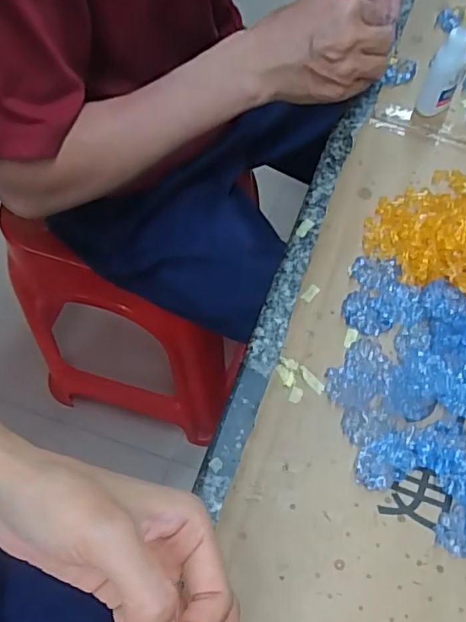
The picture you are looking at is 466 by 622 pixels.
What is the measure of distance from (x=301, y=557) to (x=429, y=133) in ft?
1.211

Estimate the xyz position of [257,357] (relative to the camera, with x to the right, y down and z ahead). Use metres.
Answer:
(0.019, 0.037, 0.386)

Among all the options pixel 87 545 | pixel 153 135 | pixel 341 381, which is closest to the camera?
pixel 87 545

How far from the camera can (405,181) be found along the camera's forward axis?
457 mm

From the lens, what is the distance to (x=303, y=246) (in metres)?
0.434

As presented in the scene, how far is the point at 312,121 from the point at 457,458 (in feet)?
1.787

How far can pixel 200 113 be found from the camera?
456mm

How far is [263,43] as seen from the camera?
0.440m

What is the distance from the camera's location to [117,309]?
78.3 centimetres

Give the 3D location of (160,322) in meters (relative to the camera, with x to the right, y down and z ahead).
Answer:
(-0.100, 0.023, 0.772)

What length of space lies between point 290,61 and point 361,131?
0.094m

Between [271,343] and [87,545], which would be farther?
[271,343]

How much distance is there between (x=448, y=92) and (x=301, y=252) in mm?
190

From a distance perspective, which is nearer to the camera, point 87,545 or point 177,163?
point 87,545

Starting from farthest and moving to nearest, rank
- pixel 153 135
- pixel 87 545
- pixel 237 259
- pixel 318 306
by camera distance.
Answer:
1. pixel 237 259
2. pixel 153 135
3. pixel 318 306
4. pixel 87 545

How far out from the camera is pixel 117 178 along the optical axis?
18.30 inches

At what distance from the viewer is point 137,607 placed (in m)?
0.176

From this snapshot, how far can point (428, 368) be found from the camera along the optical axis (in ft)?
1.172

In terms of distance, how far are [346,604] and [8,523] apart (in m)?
0.203

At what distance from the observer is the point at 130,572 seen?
0.588 feet

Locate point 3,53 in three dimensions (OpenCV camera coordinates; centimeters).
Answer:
(-15.2, -16.5, 40.6)

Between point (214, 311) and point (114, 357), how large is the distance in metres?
0.644

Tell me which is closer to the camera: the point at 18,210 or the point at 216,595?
the point at 216,595
